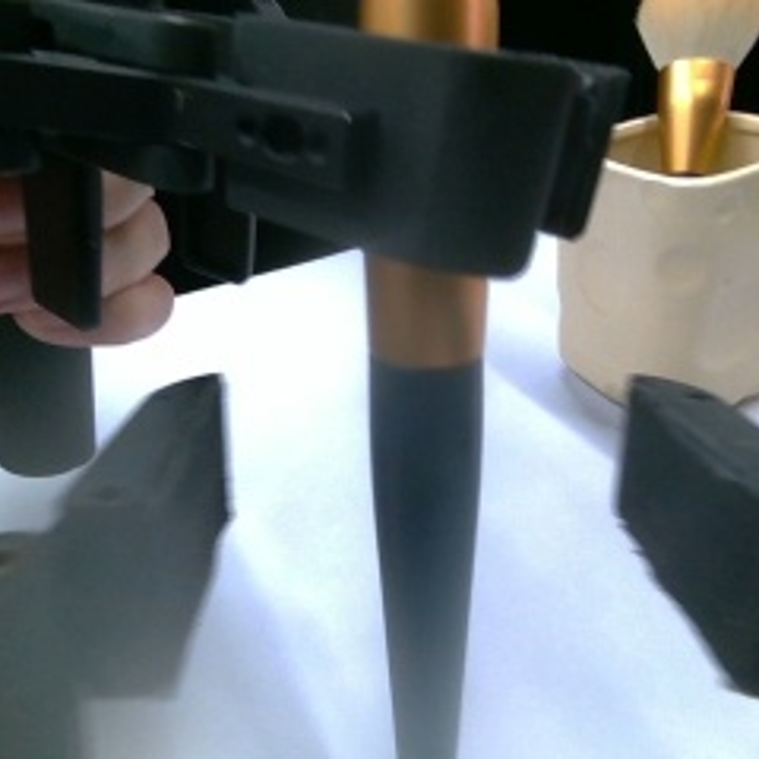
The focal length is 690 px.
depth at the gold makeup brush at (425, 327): 8.5 centimeters.
